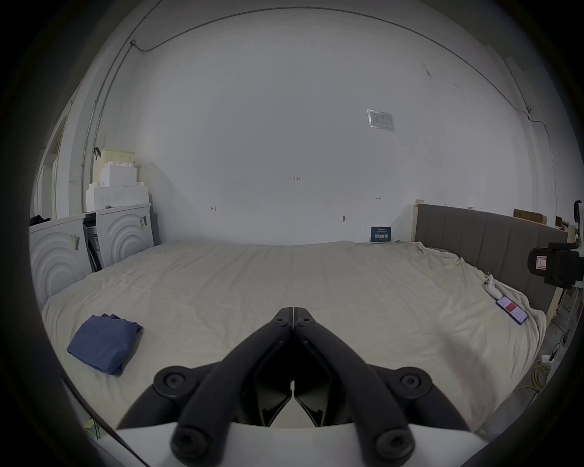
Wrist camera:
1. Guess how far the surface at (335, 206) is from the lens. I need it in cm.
Roughly 120.3 cm.
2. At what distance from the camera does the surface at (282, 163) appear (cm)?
Depth: 115.6 cm.
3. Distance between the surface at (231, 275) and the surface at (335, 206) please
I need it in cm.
roughly 85.2 cm
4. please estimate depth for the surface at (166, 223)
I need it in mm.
Around 1275 mm.
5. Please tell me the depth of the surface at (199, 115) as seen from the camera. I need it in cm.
The surface at (199, 115) sits about 107.8 cm away.
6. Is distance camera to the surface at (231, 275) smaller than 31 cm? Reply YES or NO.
NO
